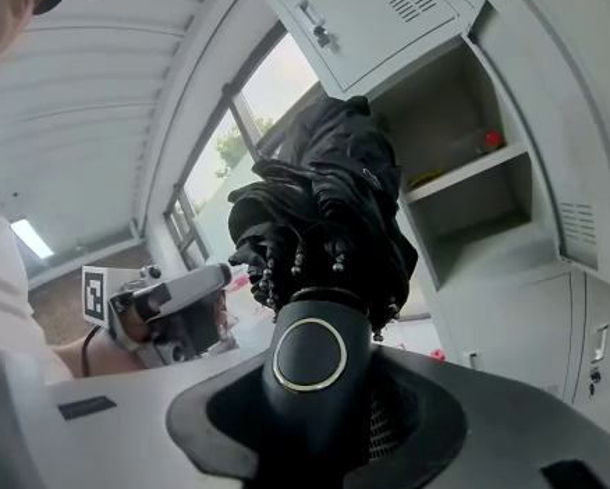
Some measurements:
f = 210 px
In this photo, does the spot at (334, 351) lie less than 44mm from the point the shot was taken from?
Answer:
no
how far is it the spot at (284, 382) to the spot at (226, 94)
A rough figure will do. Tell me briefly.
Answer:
About 2022mm.
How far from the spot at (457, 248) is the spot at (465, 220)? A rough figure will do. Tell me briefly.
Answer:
Best guess: 186mm.
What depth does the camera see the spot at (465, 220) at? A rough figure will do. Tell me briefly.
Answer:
The spot at (465, 220) sits about 620mm away.
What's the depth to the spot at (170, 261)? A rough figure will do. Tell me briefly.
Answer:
Roughly 3088mm.
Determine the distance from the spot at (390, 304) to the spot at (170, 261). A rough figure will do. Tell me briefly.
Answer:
My estimate is 3701mm.
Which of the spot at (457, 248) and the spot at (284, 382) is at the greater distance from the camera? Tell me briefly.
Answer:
It's the spot at (457, 248).
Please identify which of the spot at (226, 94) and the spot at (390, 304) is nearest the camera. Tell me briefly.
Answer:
The spot at (390, 304) is in front.
